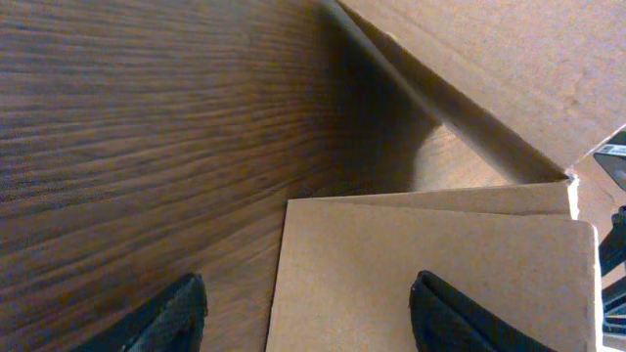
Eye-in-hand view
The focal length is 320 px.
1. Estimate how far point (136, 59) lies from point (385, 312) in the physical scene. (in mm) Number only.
111
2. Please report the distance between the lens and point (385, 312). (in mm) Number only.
104
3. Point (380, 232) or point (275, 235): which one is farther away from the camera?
point (275, 235)
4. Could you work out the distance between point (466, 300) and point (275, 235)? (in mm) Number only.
82
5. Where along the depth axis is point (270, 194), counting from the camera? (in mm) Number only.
134
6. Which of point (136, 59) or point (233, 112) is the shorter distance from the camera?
point (136, 59)
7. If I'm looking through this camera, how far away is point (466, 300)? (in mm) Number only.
72
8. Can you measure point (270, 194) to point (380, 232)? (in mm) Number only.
48
